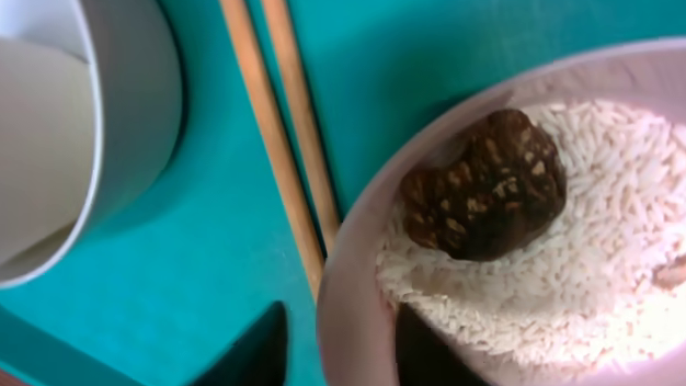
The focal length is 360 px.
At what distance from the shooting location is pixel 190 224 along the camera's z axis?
0.459 feet

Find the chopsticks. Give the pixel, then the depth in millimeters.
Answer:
(271,137), 116 millimeters

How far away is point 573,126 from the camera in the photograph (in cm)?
8.5

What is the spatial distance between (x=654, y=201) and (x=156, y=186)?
0.522 ft

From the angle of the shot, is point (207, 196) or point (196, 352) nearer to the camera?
point (207, 196)

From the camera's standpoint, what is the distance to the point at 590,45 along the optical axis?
97 millimetres

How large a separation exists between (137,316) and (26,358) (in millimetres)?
61

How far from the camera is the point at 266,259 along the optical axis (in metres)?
0.137

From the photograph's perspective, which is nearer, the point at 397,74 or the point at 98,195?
the point at 98,195

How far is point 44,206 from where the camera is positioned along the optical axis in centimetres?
9.1

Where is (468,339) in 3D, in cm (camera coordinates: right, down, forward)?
(3.9, 4.5, 11.0)

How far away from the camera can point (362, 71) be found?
111 mm

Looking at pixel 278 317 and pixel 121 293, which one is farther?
pixel 121 293

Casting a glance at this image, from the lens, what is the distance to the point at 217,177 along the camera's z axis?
0.431ft

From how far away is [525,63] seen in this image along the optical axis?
0.101m

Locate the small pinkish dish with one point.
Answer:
(354, 268)

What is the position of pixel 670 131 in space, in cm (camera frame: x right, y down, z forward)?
(7.5, -1.4, 8.2)

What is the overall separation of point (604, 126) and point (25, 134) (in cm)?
14.0

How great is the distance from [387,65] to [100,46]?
75mm
